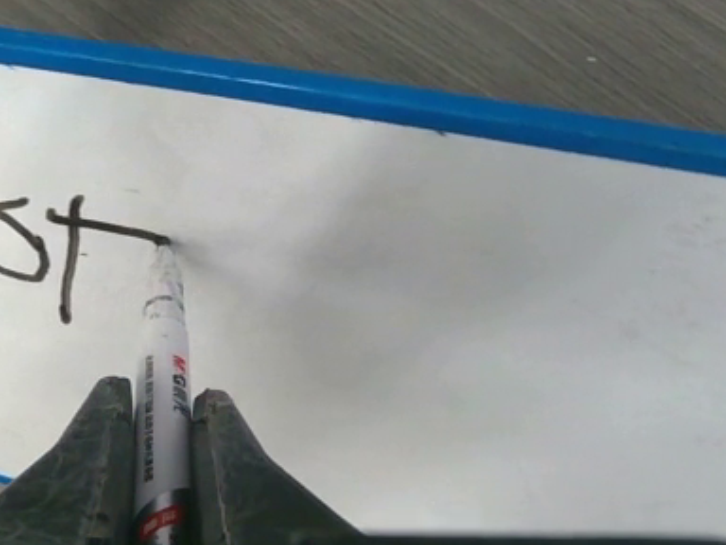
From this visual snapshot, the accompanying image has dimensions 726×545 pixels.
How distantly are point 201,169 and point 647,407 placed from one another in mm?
113

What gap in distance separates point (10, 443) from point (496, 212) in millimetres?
207

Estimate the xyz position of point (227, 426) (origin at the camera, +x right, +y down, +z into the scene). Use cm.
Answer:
(-2.0, 2.3, 11.8)

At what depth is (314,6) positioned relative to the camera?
33.8 cm

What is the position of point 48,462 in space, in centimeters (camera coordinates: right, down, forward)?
(-4.0, 2.4, 9.8)

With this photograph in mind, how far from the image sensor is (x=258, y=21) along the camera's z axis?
0.337 meters

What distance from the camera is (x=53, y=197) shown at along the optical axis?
0.180m

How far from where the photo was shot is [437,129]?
0.495ft

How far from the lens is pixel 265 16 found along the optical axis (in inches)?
13.27

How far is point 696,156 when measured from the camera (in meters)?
0.150

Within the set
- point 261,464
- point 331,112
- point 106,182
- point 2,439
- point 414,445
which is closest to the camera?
point 261,464

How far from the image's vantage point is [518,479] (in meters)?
0.230

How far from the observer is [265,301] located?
0.194 meters

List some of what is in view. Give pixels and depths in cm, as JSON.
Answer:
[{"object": "white marker", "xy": [161, 356], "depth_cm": 14.3}]

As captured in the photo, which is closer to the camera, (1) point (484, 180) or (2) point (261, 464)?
(2) point (261, 464)

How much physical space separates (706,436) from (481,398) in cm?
4.9

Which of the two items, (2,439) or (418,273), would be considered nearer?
(418,273)

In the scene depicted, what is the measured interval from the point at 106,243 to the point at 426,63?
0.186 metres
